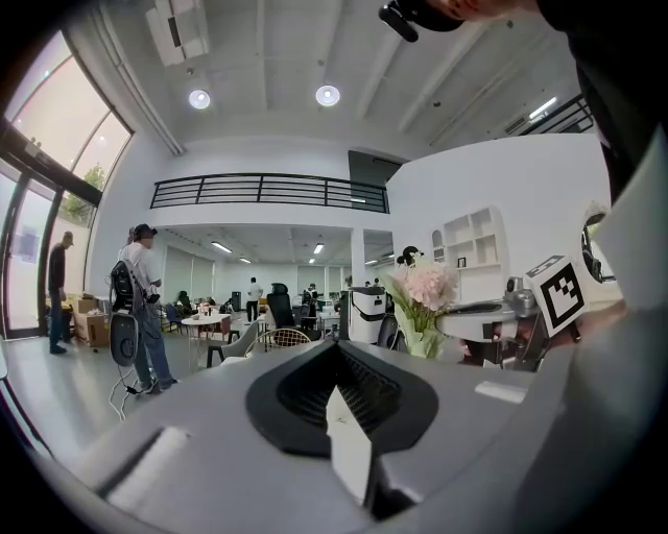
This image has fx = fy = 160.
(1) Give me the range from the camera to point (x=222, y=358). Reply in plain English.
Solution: Point (x=222, y=358) sits about 1.00 metres away.
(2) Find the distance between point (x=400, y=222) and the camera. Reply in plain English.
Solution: Looks like 3.33 metres.
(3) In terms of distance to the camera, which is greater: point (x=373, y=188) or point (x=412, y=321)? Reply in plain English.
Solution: Point (x=373, y=188) sits farther back.
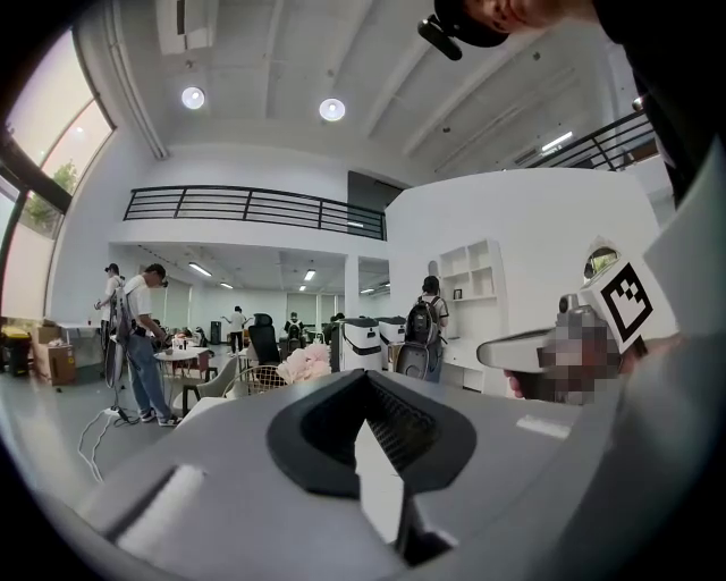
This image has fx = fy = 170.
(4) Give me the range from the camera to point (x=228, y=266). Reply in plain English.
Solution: Point (x=228, y=266) sits about 4.12 metres away.
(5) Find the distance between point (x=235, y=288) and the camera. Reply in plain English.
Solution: Looks like 5.78 metres.
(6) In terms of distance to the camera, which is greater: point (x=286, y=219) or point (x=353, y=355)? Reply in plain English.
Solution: Point (x=286, y=219) sits farther back.
